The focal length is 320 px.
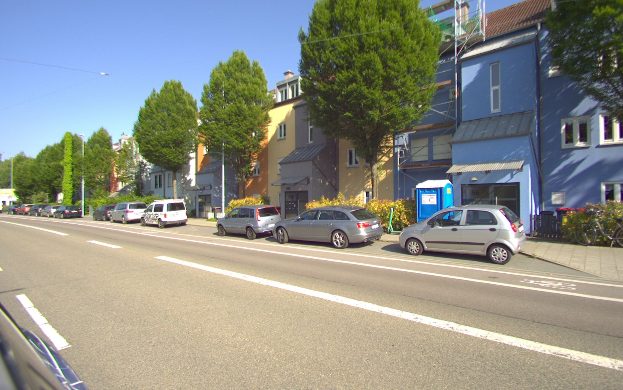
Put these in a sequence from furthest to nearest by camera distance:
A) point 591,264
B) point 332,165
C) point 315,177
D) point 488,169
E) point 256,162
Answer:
point 256,162, point 332,165, point 315,177, point 488,169, point 591,264

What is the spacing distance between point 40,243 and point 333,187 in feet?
50.2

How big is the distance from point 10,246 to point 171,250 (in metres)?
6.76

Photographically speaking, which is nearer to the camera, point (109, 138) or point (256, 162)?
point (256, 162)

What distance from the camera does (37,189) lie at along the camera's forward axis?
173 feet

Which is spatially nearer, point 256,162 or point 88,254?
point 88,254

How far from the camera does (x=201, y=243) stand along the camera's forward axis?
1304 centimetres

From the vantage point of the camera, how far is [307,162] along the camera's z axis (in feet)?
66.5

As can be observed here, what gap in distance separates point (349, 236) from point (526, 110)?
31.4ft

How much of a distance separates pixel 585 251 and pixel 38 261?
50.1 ft

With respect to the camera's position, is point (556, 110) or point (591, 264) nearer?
point (591, 264)

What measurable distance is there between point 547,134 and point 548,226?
4.52 metres

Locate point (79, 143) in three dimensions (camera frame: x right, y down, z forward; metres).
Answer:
(-34.85, -7.47, 49.65)

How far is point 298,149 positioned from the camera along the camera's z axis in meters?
22.9

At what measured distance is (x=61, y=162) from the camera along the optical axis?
157 ft

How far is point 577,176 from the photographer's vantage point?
44.3 ft

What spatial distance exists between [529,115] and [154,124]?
89.3 ft

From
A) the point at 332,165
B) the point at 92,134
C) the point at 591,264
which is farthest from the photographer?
the point at 92,134

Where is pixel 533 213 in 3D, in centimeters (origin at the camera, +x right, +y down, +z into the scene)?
(903, 74, 1286)

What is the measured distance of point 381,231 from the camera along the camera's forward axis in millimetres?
11798

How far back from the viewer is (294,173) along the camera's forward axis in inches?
829

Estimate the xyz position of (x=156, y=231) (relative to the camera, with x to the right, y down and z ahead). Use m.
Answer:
(-9.65, 2.37, 20.87)

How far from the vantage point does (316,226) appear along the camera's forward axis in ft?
40.2
